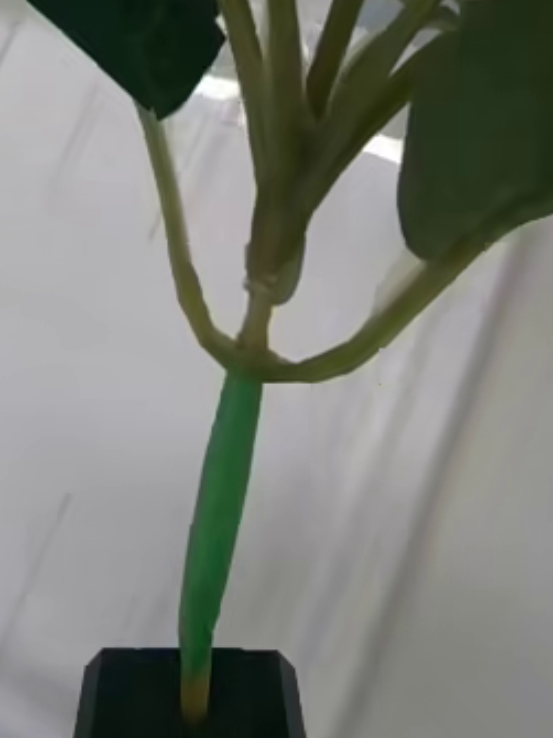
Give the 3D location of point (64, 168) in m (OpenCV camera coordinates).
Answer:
(-0.088, -0.083, 0.347)

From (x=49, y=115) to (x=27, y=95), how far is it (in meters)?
0.01

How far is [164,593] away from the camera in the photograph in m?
0.34

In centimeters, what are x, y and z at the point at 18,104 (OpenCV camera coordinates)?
(-11.0, -11.2, 34.9)

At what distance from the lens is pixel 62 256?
34.4 cm

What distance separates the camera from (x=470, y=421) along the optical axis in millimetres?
347

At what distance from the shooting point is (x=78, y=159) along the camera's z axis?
347 mm

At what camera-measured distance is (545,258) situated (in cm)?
35.1

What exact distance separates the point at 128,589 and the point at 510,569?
14.2 centimetres

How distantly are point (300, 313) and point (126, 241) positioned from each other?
0.249ft

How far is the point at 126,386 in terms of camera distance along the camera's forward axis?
1.117ft

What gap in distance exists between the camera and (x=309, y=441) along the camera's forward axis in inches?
13.23

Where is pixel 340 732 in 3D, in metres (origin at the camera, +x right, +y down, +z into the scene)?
(0.022, 0.131, 0.340)

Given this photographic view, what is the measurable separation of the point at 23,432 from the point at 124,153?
4.74 inches

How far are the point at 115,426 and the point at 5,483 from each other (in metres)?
0.05

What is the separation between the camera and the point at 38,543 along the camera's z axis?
337 mm

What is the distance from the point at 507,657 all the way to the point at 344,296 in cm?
14.4

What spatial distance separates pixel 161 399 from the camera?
0.34m
